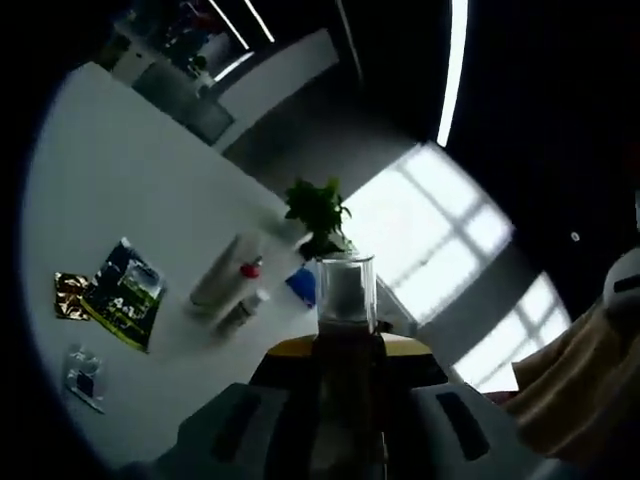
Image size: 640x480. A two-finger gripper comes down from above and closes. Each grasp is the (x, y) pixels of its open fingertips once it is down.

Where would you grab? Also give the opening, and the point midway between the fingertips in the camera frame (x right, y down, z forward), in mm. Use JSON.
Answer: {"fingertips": [[241, 293], [260, 314]], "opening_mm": 46, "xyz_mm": [-146, 94, 311]}

